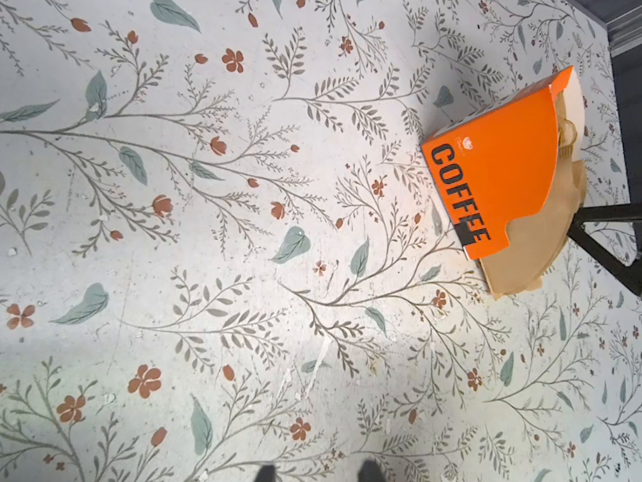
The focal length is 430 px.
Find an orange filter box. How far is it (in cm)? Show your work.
Position in the image: (492, 158)
Edges: (493, 109), (543, 205)
Apparent size = sqrt((543 - 493)^2 + (205 - 109)^2) = 108 px
Physical size ≈ 7.9 cm
Distance = focal length * physical size / apparent size = 430 * 7.9 / 108 = 31.5 cm
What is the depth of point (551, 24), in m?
0.561
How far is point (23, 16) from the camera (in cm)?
23.0
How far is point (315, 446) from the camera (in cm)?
28.8
